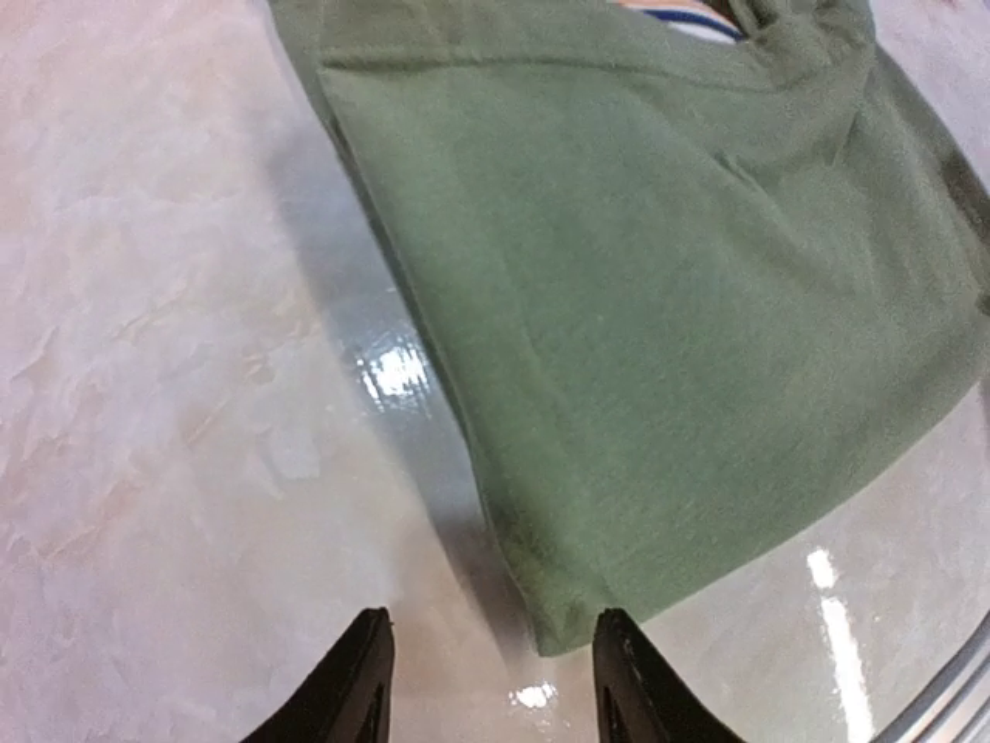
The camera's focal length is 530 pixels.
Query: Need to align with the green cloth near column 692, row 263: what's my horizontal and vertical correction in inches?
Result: 2 inches right; 2 inches up
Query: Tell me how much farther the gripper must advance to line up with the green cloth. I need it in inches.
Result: around 3 inches
